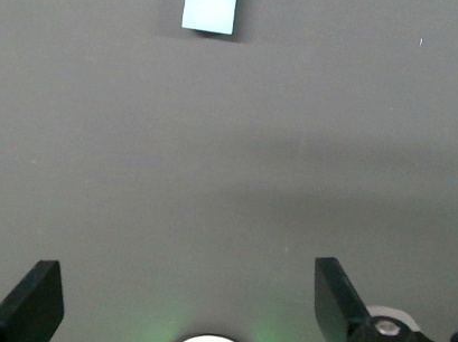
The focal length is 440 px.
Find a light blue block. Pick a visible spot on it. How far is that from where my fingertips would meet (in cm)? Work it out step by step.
Where the fingertips would meet: pixel (190, 287), depth ≈ 16.4 cm
Light blue block: pixel (209, 1), depth ≈ 49.4 cm
Ahead = object depth − fingertip depth = 49.4 − 16.4 = 33.0 cm
Right of the fingertips ≈ 0.2 cm
Down from the fingertips ≈ -20.1 cm
Straight-line distance = √(ahead² + right² + down²) = √(33.0² + 0.2² + (-20.1)²) = 38.6 cm
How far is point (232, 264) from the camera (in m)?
0.649
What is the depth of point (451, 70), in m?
0.556
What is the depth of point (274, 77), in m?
0.573
